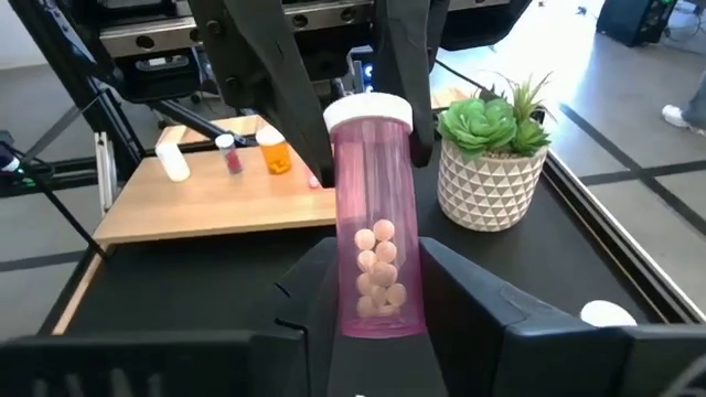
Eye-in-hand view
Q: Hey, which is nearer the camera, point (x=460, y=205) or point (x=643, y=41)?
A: point (x=460, y=205)
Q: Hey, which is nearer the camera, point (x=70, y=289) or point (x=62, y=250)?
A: point (x=70, y=289)
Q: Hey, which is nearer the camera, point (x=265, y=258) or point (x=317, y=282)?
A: point (x=317, y=282)
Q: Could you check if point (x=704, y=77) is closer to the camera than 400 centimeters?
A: yes
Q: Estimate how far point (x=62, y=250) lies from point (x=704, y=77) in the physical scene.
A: 357.3 centimeters
